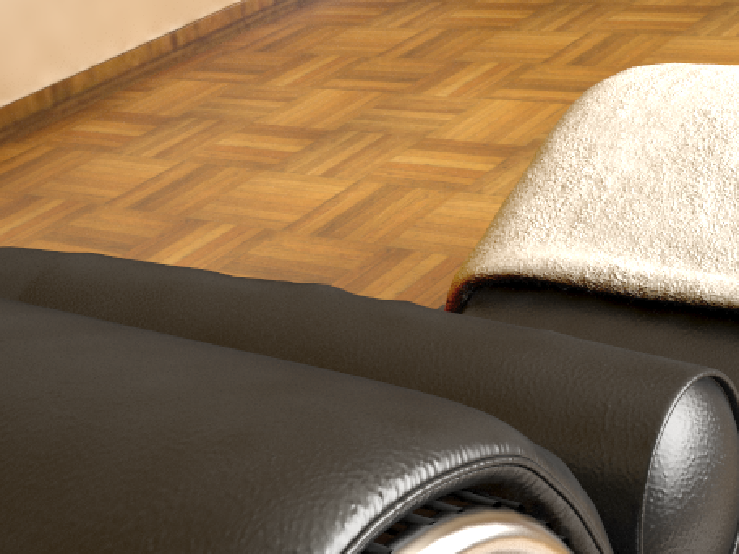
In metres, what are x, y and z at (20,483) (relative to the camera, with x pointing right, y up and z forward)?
(-0.13, -0.08, 0.55)

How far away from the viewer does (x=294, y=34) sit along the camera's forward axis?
13.9 ft

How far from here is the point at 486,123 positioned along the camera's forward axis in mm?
3235

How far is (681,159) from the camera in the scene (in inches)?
61.9

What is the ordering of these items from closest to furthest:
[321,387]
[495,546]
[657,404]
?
[495,546] < [321,387] < [657,404]

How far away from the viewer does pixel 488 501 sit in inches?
22.5

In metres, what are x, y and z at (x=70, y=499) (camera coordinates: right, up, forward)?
(-0.11, -0.08, 0.54)

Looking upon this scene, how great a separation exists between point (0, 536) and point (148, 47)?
364cm

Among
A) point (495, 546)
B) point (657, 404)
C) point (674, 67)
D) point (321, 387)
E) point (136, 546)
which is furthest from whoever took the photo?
point (674, 67)

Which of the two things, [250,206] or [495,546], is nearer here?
[495,546]

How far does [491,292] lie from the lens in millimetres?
1568

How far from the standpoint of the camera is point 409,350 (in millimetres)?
792

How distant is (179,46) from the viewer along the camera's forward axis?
416cm

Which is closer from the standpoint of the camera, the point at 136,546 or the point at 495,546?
the point at 136,546

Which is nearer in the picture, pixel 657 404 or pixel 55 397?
pixel 55 397

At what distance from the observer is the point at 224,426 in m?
0.56

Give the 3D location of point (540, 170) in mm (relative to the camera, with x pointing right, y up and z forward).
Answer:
(196, 122, 1647)

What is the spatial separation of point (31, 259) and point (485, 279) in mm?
656

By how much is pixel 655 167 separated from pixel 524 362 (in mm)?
867

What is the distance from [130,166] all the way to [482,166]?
2.92 ft

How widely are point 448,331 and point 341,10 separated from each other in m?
3.73

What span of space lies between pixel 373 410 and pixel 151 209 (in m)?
2.57

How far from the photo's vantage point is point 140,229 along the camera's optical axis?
2.99 metres
